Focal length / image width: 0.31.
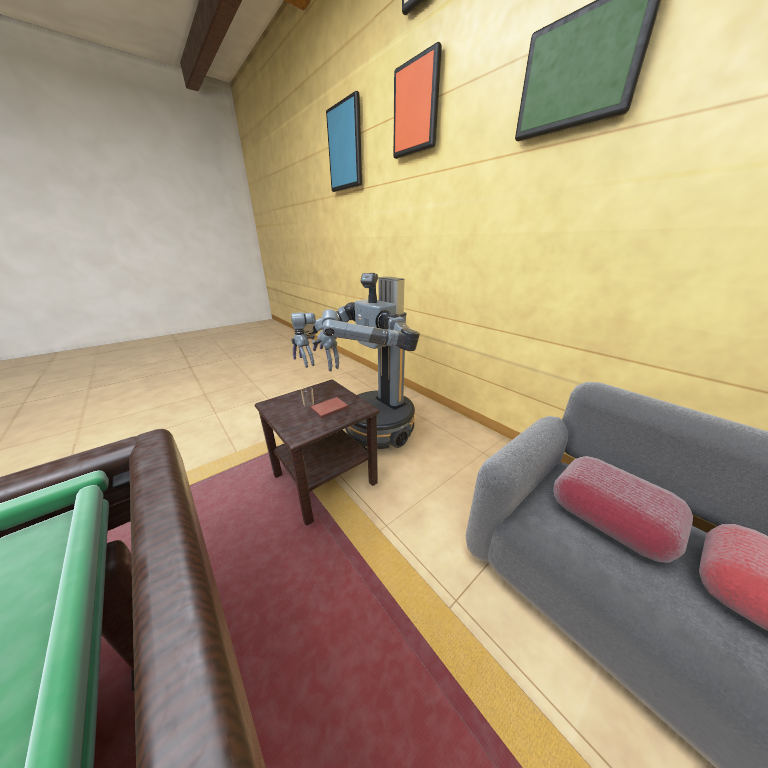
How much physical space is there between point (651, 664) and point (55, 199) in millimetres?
6936

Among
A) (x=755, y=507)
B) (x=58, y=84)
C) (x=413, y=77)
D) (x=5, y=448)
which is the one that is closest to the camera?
(x=755, y=507)

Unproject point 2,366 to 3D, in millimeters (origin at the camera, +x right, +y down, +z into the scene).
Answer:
(-5153, -236, 3802)

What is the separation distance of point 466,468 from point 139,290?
18.860 feet

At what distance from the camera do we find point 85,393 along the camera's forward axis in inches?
122.57

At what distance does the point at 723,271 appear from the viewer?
1260 mm

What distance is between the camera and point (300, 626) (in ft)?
3.943

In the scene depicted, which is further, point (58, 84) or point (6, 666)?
point (58, 84)

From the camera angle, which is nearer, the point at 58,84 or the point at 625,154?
the point at 625,154

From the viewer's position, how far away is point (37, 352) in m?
4.180

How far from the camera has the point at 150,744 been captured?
0.392m

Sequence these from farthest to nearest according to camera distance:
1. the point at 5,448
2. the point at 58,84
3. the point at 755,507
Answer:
the point at 58,84 → the point at 5,448 → the point at 755,507

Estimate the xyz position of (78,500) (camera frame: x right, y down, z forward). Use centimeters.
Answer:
(-85.5, 32.6, 78.8)

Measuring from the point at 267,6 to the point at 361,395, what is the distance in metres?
4.357

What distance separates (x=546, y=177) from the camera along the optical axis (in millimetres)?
1661

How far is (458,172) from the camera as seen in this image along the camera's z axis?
81.04 inches

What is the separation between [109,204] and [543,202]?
576.1 centimetres

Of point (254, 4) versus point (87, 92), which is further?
point (87, 92)

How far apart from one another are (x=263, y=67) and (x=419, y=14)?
9.502 feet

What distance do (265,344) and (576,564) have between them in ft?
15.227

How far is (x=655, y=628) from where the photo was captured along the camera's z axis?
2.965ft

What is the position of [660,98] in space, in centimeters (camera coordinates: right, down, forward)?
(123.6, -127.6, 125.8)

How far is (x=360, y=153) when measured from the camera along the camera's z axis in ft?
8.856
